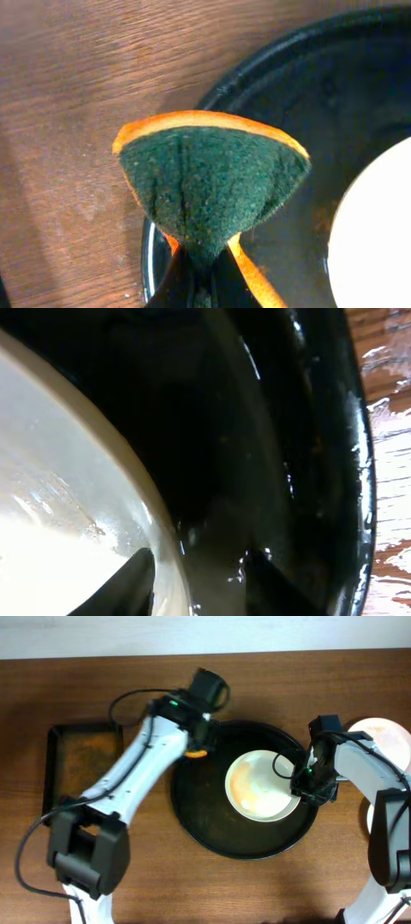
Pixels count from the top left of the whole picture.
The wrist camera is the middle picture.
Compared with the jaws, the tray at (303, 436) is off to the right.
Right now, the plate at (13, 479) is 0.067 m from the gripper tips.
